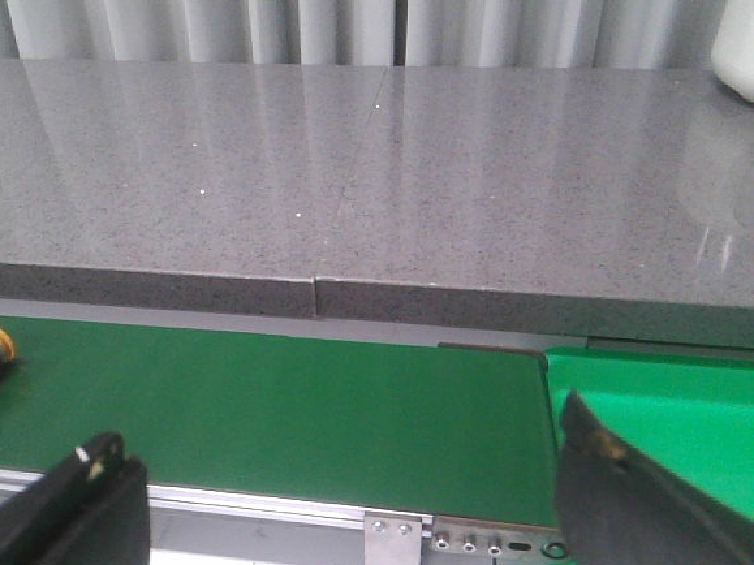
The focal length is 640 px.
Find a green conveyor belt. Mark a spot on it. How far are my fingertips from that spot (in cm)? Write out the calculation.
Where the fingertips would meet: at (349, 473), depth ≈ 11.7 cm
Green conveyor belt: at (436, 430), depth ≈ 41.8 cm
Forward = object depth − fingertip depth = 41.8 − 11.7 = 30.1 cm
Right of the fingertips ≈ 6.4 cm
Down from the fingertips ≈ 5.5 cm
Total distance = √(forward² + right² + down²) = √(30.1² + 6.4² + 5.5²) = 31.3 cm
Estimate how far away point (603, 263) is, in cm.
53.0
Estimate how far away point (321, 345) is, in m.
0.49
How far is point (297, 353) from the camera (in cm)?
48.2
